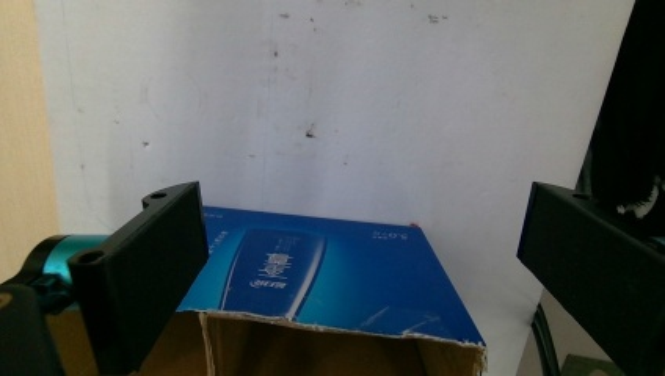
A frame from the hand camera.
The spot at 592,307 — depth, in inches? roughly 3.1 inches
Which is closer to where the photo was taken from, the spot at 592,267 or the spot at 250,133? the spot at 592,267
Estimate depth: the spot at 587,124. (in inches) roughly 12.1 inches
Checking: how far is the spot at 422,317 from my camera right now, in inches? roughly 7.7 inches
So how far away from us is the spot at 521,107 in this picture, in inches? roughly 12.0 inches
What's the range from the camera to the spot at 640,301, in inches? roughly 2.6 inches
